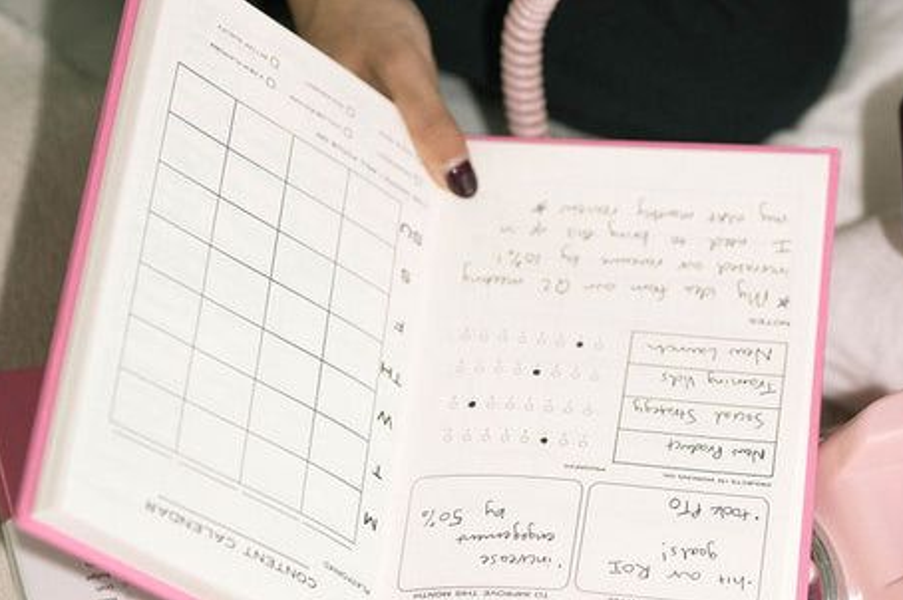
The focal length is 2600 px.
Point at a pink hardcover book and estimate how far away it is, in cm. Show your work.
Pixel: (430, 378)
Edges: (78, 247), (806, 515)
Size in pixels = √((806 - 78)² + (515 - 247)²) = 776 px
Real size ≈ 25.6 cm
Distance = focal length × real size / size in pixels = 2600 × 25.6 / 776 = 85.8 cm
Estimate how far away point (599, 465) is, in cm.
87.2
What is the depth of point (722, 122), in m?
1.113
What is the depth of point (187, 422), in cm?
80.2
